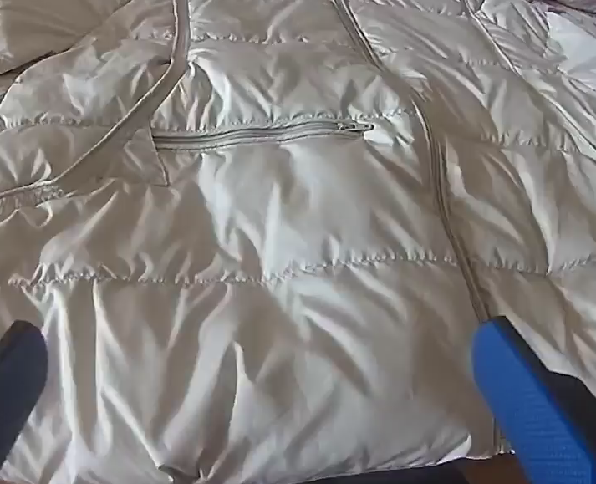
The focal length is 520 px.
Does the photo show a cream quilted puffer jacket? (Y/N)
Y
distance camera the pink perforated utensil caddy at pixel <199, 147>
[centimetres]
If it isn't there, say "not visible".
not visible
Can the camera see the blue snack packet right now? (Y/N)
N
